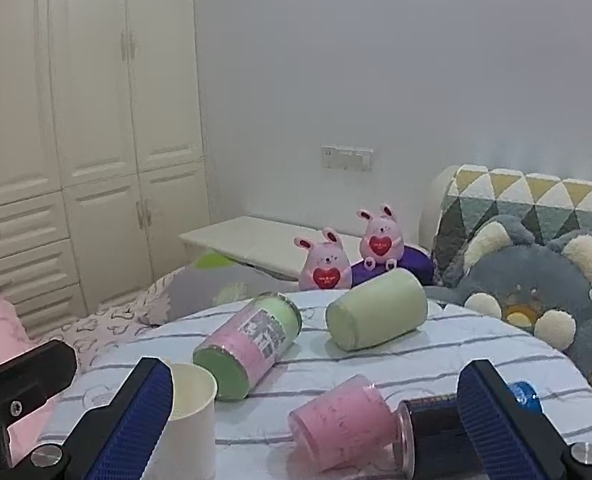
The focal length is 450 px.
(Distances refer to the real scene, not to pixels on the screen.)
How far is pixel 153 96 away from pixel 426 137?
136.4cm

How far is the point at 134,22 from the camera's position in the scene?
1.89m

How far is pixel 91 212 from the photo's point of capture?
1919 mm

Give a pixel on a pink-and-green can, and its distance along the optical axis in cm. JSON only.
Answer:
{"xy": [249, 347], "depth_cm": 42.0}

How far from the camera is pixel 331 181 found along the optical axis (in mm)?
1750

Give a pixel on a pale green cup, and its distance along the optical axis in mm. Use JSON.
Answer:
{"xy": [378, 310], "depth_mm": 490}

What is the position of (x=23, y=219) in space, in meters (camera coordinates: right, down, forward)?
(-1.186, -0.096, 1.679)

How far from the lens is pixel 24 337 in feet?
3.50

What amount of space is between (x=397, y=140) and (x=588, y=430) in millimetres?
1288

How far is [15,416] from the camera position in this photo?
111 mm

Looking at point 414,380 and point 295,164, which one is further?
point 295,164

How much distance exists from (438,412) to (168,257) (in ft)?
6.94

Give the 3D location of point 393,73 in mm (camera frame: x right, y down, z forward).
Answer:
(329, -572, 1423)

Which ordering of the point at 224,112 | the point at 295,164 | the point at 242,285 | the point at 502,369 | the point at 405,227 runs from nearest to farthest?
the point at 502,369 < the point at 242,285 < the point at 405,227 < the point at 295,164 < the point at 224,112

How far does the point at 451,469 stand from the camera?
28.3 centimetres

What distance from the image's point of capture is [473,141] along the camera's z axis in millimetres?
1285

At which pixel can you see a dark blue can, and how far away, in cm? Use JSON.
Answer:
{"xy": [437, 437], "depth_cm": 28.4}

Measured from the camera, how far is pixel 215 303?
136.2 cm

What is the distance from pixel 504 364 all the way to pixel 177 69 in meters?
2.13

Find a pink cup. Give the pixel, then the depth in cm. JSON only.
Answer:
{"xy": [339, 423], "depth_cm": 31.3}
